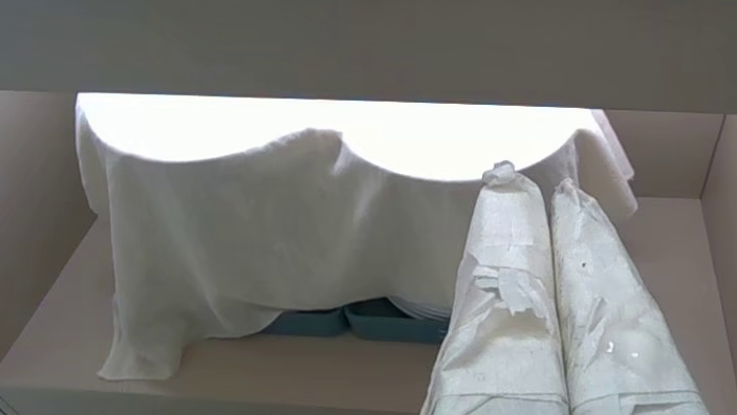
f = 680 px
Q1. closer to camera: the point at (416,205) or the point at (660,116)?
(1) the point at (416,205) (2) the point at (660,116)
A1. 1

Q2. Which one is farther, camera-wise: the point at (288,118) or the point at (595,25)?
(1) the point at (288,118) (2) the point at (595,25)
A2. 1

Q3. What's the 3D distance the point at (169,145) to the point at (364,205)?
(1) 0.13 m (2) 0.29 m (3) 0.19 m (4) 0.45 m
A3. 3

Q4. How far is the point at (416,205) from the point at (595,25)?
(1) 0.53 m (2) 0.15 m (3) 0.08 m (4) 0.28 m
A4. 4

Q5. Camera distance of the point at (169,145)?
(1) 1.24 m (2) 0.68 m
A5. 2

